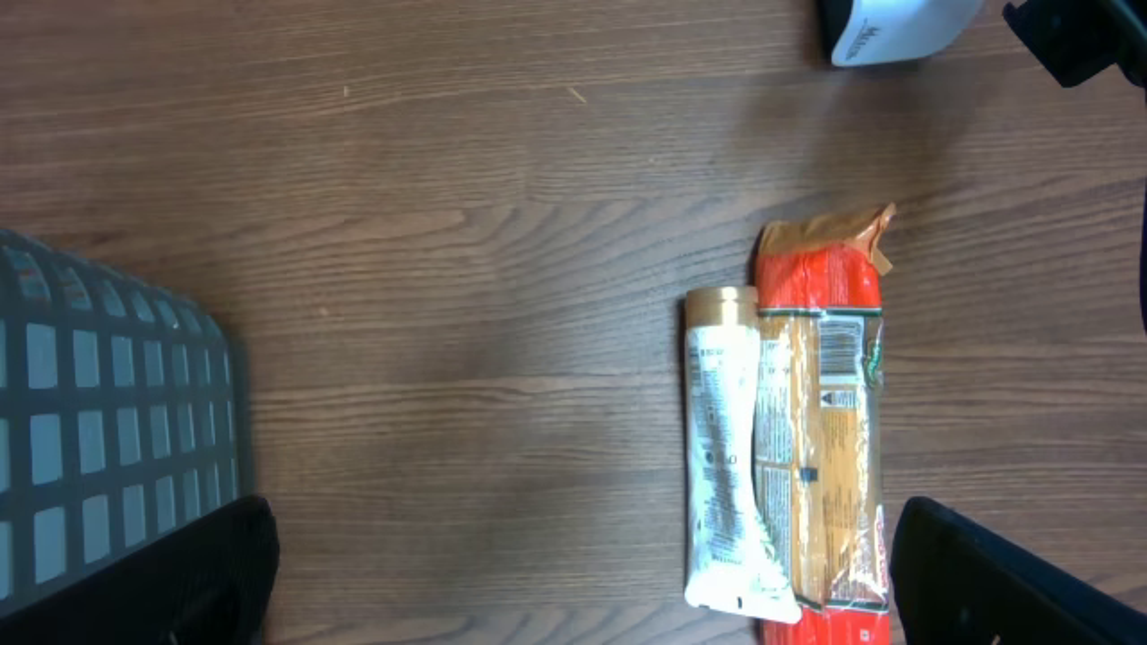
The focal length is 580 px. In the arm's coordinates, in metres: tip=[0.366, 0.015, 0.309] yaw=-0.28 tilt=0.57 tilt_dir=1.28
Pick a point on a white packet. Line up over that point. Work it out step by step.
White packet: at (739, 583)
Going straight down, the gripper lands at: (570, 423)
Offset right in the picture ≈ 0.106 m
Offset up in the picture ≈ -0.094 m
Picture right, in the arm's axes = (cos(yaw), sin(yaw)) = (cos(-0.28), sin(-0.28)) = (0.961, -0.276)
Picture up, in the arm's axes = (-sin(yaw), cos(yaw)) = (0.276, 0.961)
Move = offset right × picture right + offset up × picture up = 0.106 × (0.961, -0.276) + (-0.094) × (0.276, 0.961) = (0.076, -0.120) m
Target = tip + move = (0.366, 0.015) + (0.076, -0.120) = (0.442, -0.105) m
Length of the move = √(0.076² + (-0.120)²) = 0.142 m
Already lined up (within 0.02 m)? 0.142 ≥ 0.02, so no
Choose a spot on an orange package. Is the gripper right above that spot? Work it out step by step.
Orange package: at (821, 266)
Going straight down, the gripper lands at: (570, 423)
Offset right in the picture ≈ 0.158 m
Offset up in the picture ≈ 0.104 m
Picture right, in the arm's axes = (cos(yaw), sin(yaw)) = (cos(-0.28), sin(-0.28)) = (0.961, -0.276)
Picture up, in the arm's axes = (-sin(yaw), cos(yaw)) = (0.276, 0.961)
Move = offset right × picture right + offset up × picture up = 0.158 × (0.961, -0.276) + 0.104 × (0.276, 0.961) = (0.181, 0.056) m
Target = tip + move = (0.366, 0.015) + (0.181, 0.056) = (0.547, 0.071) m
Length of the move = √(0.181² + 0.056²) = 0.189 m
Lined up (within 0.02 m)? 0.189 ≥ 0.02, so no
